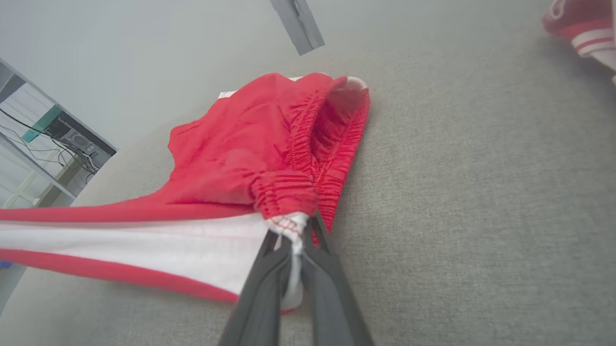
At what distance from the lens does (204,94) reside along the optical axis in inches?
33.73

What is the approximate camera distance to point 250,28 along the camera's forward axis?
685 mm

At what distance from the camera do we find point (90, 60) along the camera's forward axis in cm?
83.1

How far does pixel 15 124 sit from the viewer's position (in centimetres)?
119.0

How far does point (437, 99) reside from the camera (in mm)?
205

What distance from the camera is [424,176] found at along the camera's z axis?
0.167 m

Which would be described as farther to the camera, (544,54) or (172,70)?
(172,70)

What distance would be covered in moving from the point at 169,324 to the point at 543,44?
34.2 cm

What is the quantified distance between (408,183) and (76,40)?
3.509ft

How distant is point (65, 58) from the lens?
32.99 inches

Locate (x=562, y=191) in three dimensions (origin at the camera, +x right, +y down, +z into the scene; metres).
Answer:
(0.120, 0.009, 0.127)

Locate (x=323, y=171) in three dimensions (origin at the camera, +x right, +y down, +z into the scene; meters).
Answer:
(0.010, -0.001, 0.177)

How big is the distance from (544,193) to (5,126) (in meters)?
1.888

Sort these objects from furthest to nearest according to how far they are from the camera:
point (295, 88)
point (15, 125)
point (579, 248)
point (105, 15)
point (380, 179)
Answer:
1. point (15, 125)
2. point (105, 15)
3. point (295, 88)
4. point (380, 179)
5. point (579, 248)

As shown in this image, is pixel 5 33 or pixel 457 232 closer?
pixel 457 232

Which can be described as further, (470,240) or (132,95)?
(132,95)

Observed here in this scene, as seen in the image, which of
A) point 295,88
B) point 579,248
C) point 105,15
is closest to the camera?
point 579,248

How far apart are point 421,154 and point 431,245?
6.4cm

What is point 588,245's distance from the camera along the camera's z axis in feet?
0.360

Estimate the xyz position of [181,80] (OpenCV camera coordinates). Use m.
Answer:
(-0.395, -0.290, 0.833)

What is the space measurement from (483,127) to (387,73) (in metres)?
0.115

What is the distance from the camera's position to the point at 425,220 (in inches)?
5.86

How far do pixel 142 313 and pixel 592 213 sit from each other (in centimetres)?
30.3
